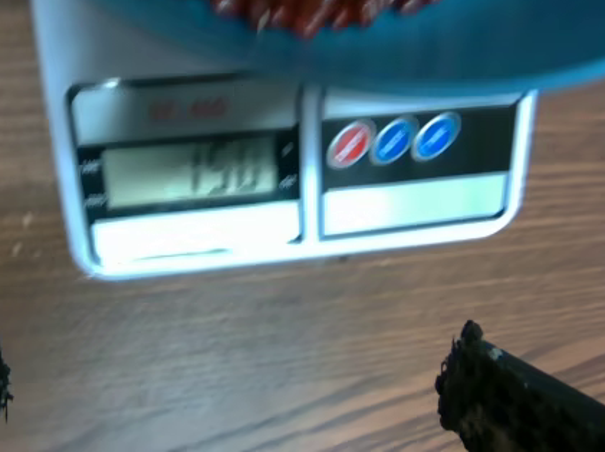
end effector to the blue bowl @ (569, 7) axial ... 0.022 meters
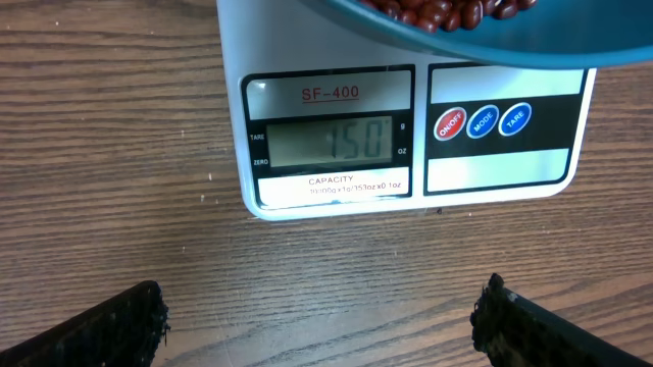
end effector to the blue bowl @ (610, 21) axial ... 0.015 meters
